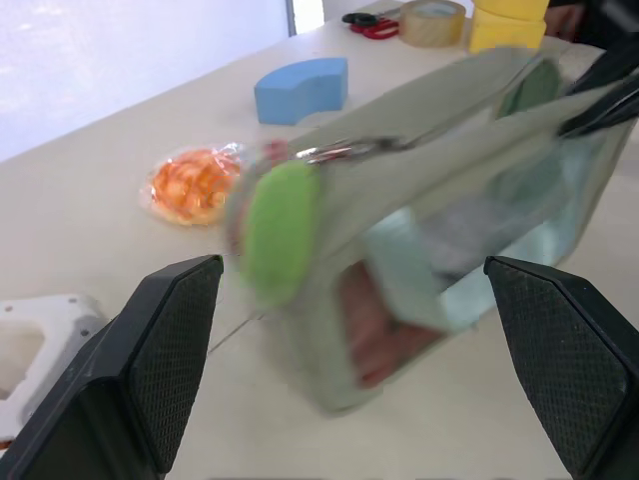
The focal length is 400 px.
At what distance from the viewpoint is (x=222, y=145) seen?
1.575 ft

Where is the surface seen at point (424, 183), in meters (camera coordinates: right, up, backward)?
(0.041, 0.023, -0.155)

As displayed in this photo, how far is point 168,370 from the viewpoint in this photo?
69mm

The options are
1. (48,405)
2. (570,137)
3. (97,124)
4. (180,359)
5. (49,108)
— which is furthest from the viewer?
(49,108)

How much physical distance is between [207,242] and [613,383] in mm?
342

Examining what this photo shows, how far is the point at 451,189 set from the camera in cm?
16.5

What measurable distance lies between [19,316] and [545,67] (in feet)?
1.250

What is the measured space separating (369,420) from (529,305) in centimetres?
18.7

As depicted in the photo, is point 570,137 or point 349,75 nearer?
point 570,137

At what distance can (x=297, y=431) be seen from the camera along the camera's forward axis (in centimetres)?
24.1

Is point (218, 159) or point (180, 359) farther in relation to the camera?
point (218, 159)

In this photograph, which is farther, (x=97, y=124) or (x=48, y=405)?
(x=97, y=124)

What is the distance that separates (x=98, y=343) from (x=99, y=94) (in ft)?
2.601

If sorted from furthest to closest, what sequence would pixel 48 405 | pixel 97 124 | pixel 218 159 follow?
pixel 97 124 → pixel 218 159 → pixel 48 405

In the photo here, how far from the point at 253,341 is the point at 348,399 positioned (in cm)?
10.6

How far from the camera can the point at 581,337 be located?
6.7 cm

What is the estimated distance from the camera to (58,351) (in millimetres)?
252

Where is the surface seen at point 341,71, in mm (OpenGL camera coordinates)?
(28, 216, -496)

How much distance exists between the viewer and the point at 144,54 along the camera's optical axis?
2.412 feet

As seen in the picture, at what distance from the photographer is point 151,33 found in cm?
72.8

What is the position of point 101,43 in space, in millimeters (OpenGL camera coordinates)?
(-377, 344, -672)

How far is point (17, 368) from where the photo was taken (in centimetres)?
26.9
